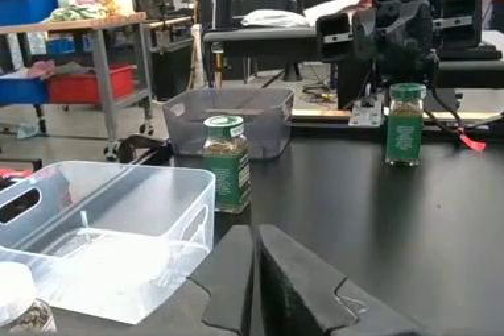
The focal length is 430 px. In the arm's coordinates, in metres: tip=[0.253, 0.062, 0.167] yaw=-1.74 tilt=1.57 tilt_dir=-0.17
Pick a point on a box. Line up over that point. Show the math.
Box: pixel (99, 236)
Spot straight below the gripper: below the image
Error right in the image ≈ -0.149 m
Error up in the image ≈ 0.321 m
Image right, in the arm's axes = (cos(yaw), sin(yaw)) = (cos(-1.74), sin(-1.74)) = (-0.168, -0.986)
Image up, in the arm's axes = (-sin(yaw), cos(yaw)) = (0.986, -0.168)
Move = error right * image right + error up * image up = -0.149 * (-0.168, -0.986) + 0.321 * (0.986, -0.168) = (0.342, 0.093) m
Goal = tip + move = (0.253, 0.062) + (0.342, 0.093) = (0.595, 0.155) m
Length of the move = sqrt(0.342^2 + 0.093^2) = 0.354 m
Lined up to begin with (within 0.02 m)? 0.354 >= 0.02, so no
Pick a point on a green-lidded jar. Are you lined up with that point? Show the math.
Green-lidded jar: pixel (224, 161)
Spot straight below the gripper: below the image
Error right in the image ≈ -0.006 m
Error up in the image ≈ 0.355 m
Image right, in the arm's axes = (cos(yaw), sin(yaw)) = (cos(-1.74), sin(-1.74)) = (-0.168, -0.986)
Image up, in the arm's axes = (-sin(yaw), cos(yaw)) = (0.986, -0.168)
Move = error right * image right + error up * image up = -0.006 * (-0.168, -0.986) + 0.355 * (0.986, -0.168) = (0.351, -0.054) m
Goal = tip + move = (0.253, 0.062) + (0.351, -0.054) = (0.604, 0.008) m
Length of the move = sqrt(0.351^2 + (-0.054)^2) = 0.355 m
Lined up (within 0.02 m)? 0.355 >= 0.02, so no
